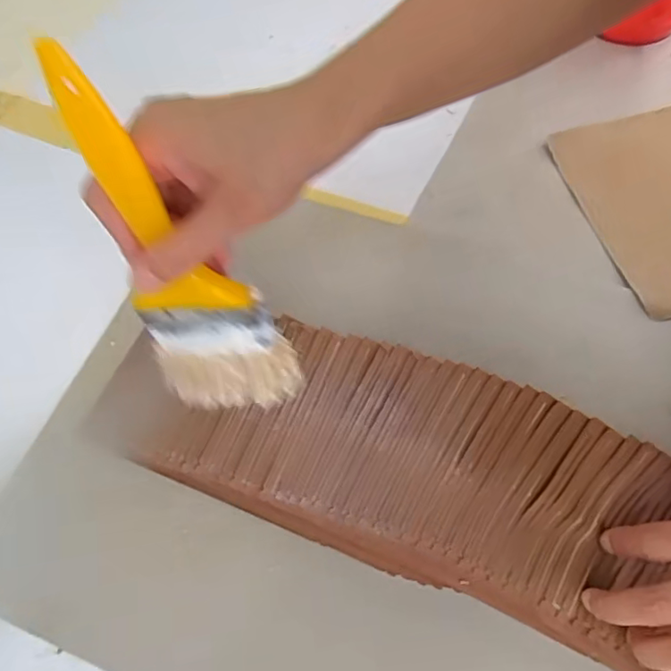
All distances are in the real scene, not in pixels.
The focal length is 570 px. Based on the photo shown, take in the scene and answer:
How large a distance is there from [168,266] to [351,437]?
0.522 ft

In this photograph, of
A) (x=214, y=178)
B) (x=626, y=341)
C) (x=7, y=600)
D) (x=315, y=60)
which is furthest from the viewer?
(x=315, y=60)

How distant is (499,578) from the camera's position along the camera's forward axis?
0.325m

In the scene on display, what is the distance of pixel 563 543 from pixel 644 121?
38.0 cm

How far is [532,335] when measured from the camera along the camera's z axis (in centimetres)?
44.0

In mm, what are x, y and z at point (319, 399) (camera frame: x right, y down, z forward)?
(-10, 42, 368)

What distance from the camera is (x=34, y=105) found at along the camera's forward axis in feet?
1.802

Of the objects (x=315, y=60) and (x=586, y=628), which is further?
(x=315, y=60)

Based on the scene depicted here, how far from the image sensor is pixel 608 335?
1.399 feet

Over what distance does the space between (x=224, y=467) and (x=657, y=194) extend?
404 mm

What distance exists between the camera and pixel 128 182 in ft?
0.819

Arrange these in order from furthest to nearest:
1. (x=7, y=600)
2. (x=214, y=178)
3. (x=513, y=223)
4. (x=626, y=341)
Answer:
(x=513, y=223) → (x=626, y=341) → (x=7, y=600) → (x=214, y=178)

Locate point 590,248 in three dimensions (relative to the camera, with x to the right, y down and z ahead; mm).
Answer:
(201, -68, 448)

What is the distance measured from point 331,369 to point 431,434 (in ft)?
0.249

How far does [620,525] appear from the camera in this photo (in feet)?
1.064

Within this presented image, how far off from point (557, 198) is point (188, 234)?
0.332 meters

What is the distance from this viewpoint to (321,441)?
360 mm

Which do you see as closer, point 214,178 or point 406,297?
point 214,178

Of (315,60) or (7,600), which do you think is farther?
(315,60)

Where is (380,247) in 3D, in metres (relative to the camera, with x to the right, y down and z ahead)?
(0.036, -0.071, 0.462)

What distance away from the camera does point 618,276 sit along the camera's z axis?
17.15 inches

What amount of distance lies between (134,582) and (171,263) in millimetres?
211

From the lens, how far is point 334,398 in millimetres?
367
